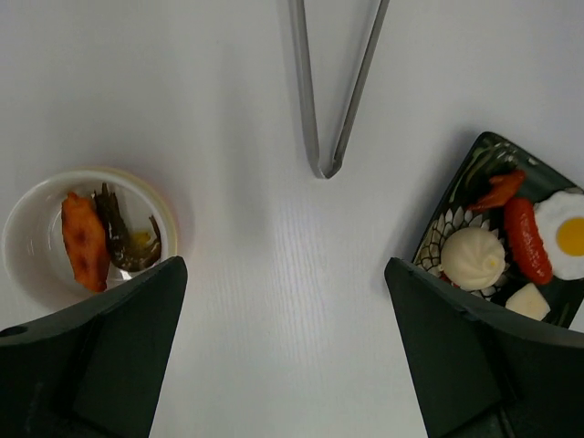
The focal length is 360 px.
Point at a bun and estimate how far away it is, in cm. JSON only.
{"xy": [473, 258], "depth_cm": 31.7}
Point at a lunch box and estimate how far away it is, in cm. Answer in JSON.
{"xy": [526, 239], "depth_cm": 33.6}
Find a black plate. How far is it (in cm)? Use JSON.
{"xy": [484, 155], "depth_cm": 33.2}
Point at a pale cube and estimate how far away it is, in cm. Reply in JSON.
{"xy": [529, 301], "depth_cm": 34.4}
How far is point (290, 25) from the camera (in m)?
0.313
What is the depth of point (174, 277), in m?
0.133
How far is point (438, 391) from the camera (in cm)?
10.2
